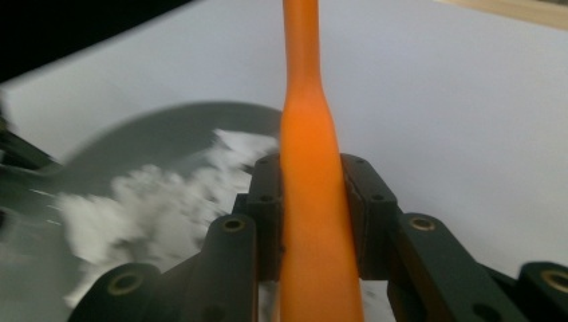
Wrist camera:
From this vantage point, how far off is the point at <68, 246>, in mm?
164 millimetres.
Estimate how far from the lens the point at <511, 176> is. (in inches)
6.8 inches.
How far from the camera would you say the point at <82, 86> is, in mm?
280 millimetres.
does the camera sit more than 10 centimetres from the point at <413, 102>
Yes.
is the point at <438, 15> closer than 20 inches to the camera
Yes.
